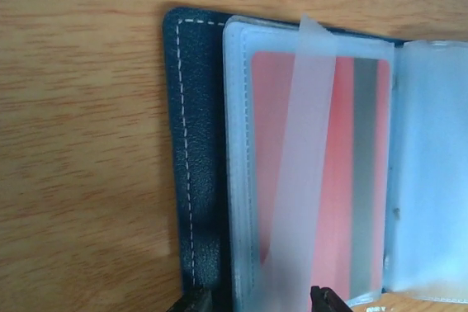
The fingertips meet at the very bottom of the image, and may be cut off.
(1) Give the along-axis distance from the fingertip plane to the reddish credit card.
Solution: About 2.7 cm, forward only.
(2) How far does the arm still need to advance before the fingertips are even with the wallet near [413, 209]?
Solution: 3.8 cm from the fingertips.
(3) tell me up or down in the wrist image to point at the wallet near [413, 209]
Solution: Up from the camera's view.
(4) side-to-side offset of the wallet near [413, 209] from fingertips
Solution: 5.8 cm right or so.
(5) in the cam frame, jaws up or down toward the reddish credit card
Solution: Up in the wrist-cam view.
(6) Operator check: the reddish credit card left or right of TCP?
Solution: For the reddish credit card, it's right.
